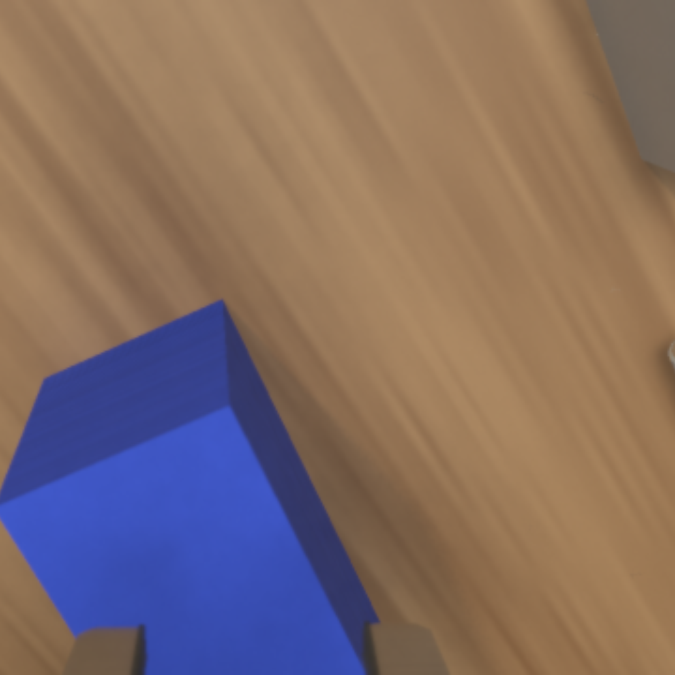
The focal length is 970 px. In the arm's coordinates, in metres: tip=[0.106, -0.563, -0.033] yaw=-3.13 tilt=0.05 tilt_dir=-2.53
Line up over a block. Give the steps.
Block: at (182, 510)
Going straight down, the gripper lands at: (241, 478)
Gap right in the picture ≈ -0.009 m
Gap up in the picture ≈ -0.005 m
Picture right, in the arm's axes = (cos(yaw), sin(yaw)) = (cos(-3.13), sin(-3.13)) = (-1.000, -0.012)
Picture up, in the arm's axes = (-sin(yaw), cos(yaw)) = (0.012, -1.000)
Move = gap right × picture right + gap up × picture up = -0.009 × (-1.000, -0.012) + (-0.005) × (0.012, -1.000) = (0.009, 0.005) m
Goal = tip + move = (0.106, -0.563) + (0.009, 0.005) = (0.115, -0.558) m
Distance to move = √(0.009² + 0.005²) = 0.010 m
Lined up before moving (within 0.02 m)? 0.010 < 0.02, so yes
